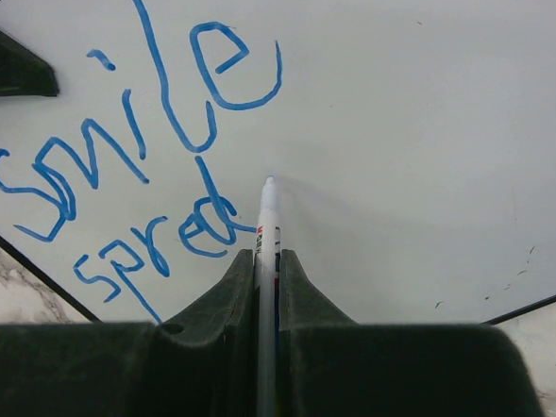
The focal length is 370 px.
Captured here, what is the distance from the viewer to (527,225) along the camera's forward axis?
8.19 inches

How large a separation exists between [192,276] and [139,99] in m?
0.107

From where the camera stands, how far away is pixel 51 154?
7.25 inches

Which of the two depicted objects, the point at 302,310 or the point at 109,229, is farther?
the point at 109,229

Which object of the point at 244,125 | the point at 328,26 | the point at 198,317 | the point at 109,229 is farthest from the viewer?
the point at 109,229

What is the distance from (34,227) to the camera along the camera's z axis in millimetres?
206

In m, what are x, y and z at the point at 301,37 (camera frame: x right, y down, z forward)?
(0.010, -0.073, 0.157)

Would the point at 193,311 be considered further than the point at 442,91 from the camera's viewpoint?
No

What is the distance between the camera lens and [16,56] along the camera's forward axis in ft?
0.502

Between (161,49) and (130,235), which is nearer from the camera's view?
(161,49)

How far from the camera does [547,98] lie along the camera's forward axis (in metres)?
0.171

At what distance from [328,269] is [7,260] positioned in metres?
0.409

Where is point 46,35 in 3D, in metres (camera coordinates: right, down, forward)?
(-0.097, -0.073, 0.156)

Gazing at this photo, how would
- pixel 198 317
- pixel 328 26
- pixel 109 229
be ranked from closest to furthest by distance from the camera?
pixel 198 317
pixel 328 26
pixel 109 229

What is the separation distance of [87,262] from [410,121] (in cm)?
19.5

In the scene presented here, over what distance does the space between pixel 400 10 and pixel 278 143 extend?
77 mm

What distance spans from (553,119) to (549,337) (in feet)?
0.543

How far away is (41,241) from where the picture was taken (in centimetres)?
21.1

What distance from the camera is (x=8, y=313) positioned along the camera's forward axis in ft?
1.392

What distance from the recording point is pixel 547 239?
0.699 feet

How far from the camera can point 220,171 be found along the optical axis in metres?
0.190

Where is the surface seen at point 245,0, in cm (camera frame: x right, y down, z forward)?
(-1.3, -8.5, 15.0)

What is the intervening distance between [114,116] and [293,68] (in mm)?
86
